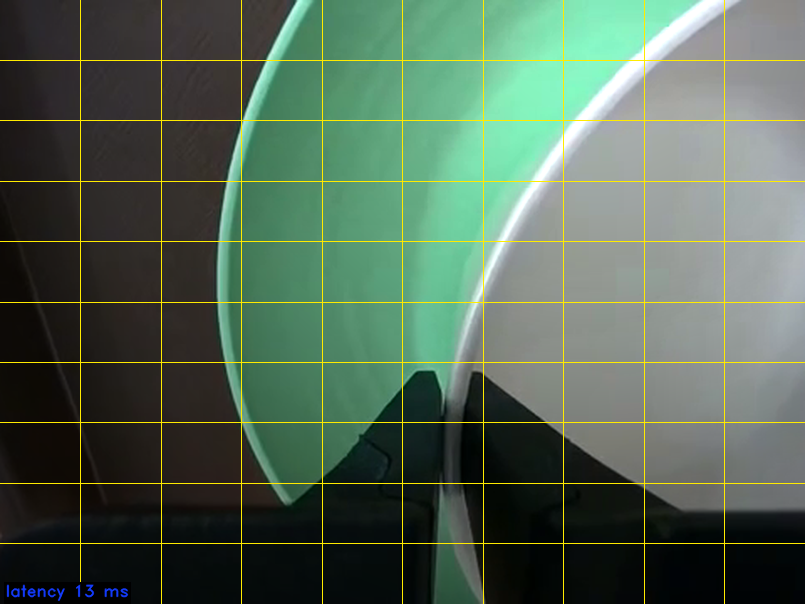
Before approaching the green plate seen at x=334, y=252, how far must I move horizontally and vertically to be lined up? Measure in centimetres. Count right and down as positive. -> [-3.1, -1.6]
